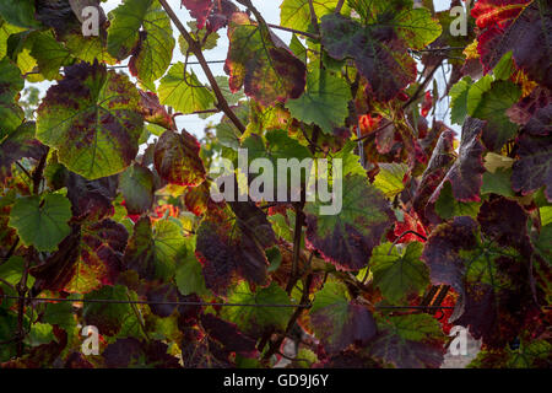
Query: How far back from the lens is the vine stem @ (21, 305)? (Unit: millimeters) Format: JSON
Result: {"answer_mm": 1000}
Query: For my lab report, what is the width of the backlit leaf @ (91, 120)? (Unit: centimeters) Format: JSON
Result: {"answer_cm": 12}
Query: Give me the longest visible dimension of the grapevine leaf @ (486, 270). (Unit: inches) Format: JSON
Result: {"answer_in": 6}
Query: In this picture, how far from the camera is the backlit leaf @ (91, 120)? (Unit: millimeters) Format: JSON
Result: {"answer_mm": 911}
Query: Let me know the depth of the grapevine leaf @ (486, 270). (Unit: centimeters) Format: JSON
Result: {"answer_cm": 84}
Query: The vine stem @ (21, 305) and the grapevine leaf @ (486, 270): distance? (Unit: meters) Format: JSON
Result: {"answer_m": 0.60}
